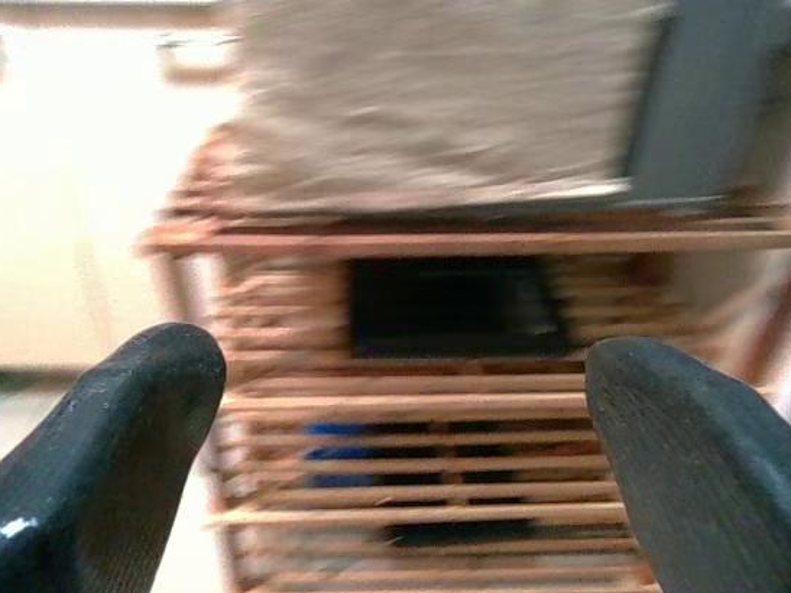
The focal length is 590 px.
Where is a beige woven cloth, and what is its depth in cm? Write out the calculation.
Position in the image: (415, 80)
Opposite edges: (245, 83), (641, 83)
Apparent span = 641 − 245 = 396 px
Actual span ≈ 29.4 cm
Depth = focal length × actual span / apparent span = 590 × 29.4 / 396 = 43.8 cm
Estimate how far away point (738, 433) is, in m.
0.07
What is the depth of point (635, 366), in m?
0.09
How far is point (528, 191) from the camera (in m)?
0.47
